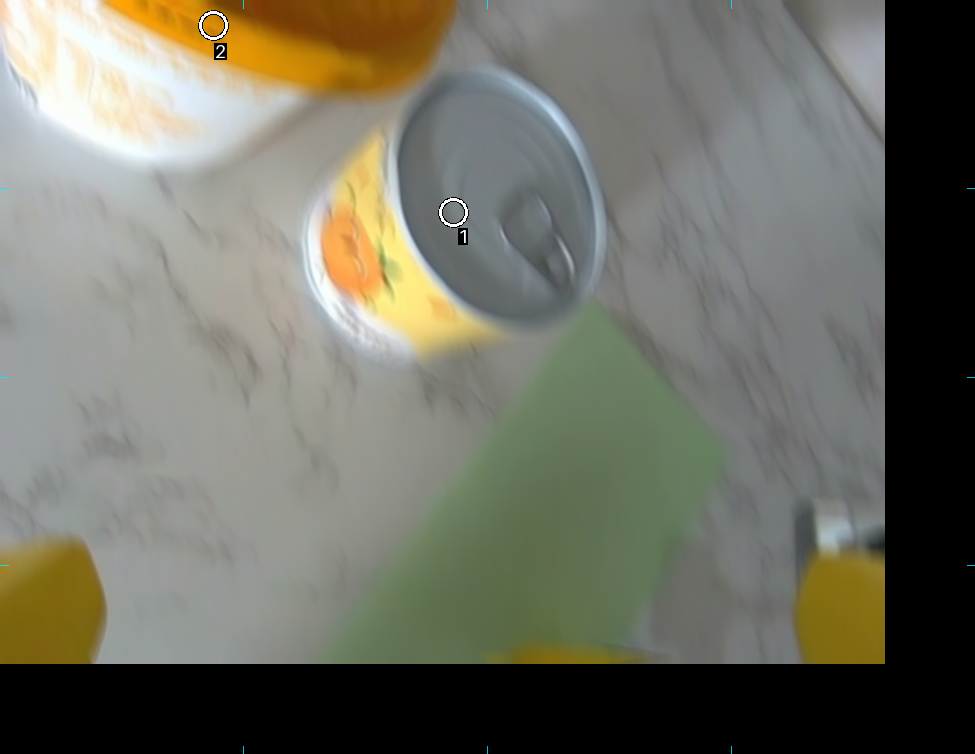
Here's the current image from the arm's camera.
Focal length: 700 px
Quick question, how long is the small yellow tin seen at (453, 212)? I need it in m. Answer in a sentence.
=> The object referred to as the small yellow tin seen at (453, 212) is roughly 0.094 m long.
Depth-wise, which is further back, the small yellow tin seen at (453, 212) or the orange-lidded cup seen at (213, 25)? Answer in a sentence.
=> Looking at the small yellow tin seen at (453, 212) and the orange-lidded cup seen at (213, 25), the one further back is the small yellow tin.
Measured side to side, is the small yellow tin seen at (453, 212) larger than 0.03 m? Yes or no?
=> yes
